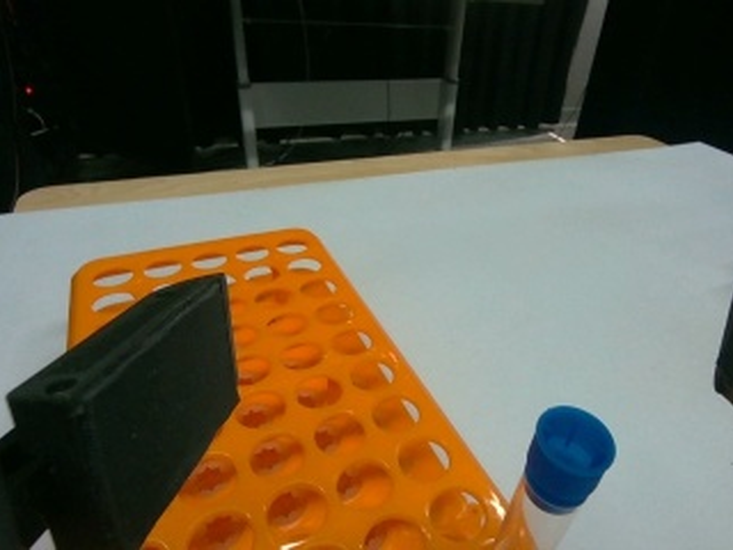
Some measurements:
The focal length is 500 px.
Query: Does the blue cap @ x=571, y=452 measure under 4 cm across?
Result: Yes
Query: Is the orange tray @ x=337, y=466 to the left or right of the blue cap @ x=571, y=452 in the image?
Result: Left
Query: Which is it for the blue cap @ x=571, y=452 to reach the orange tray @ x=337, y=466: farther from the camera, or closer to it?
Result: Farther
